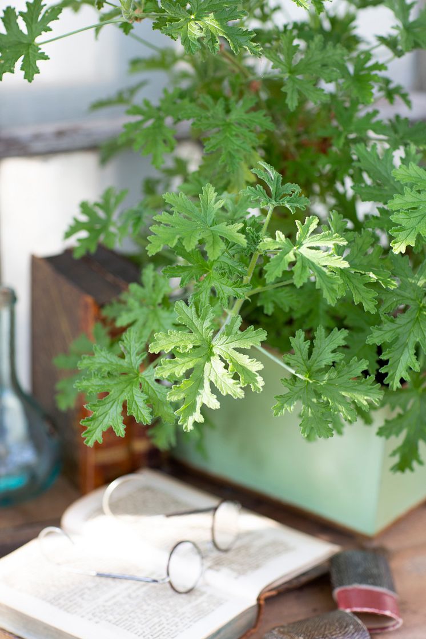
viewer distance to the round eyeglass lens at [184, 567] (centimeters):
81.8
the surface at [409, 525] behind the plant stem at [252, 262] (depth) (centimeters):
23.5
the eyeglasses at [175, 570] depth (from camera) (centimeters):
81.3
